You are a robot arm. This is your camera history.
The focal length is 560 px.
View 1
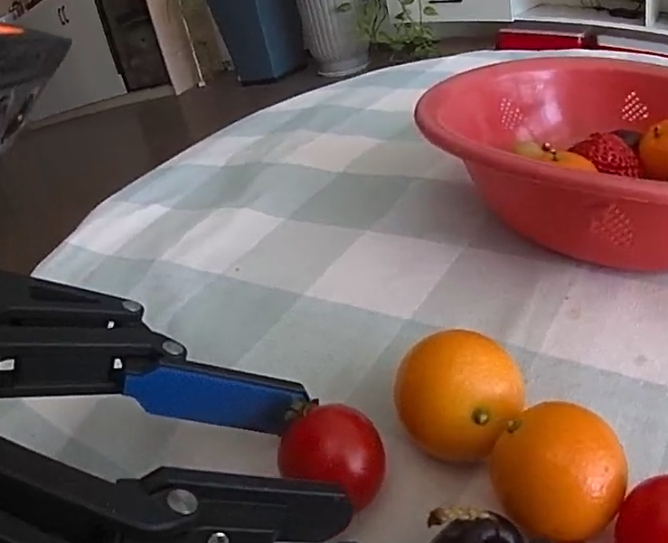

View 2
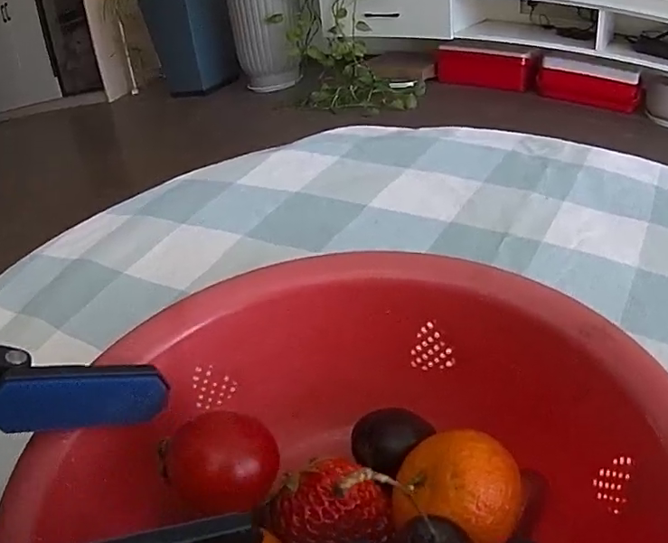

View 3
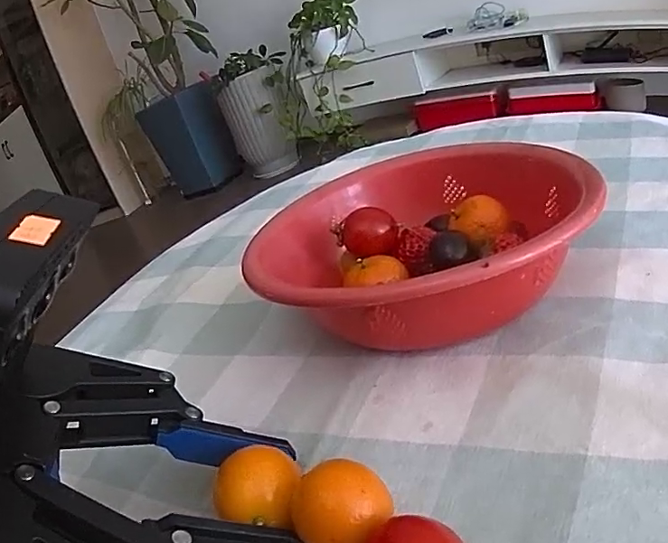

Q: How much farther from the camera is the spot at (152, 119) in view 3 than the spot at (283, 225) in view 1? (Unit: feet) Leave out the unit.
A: 7.5
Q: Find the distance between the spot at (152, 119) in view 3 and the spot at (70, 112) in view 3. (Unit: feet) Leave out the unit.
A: 2.7
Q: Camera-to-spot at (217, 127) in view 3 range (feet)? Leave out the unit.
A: 8.7
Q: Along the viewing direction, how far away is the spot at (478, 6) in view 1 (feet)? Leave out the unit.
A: 6.2
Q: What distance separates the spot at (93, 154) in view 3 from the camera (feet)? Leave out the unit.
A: 10.0
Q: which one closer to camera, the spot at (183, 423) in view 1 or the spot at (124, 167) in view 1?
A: spot at (183, 423) in view 1
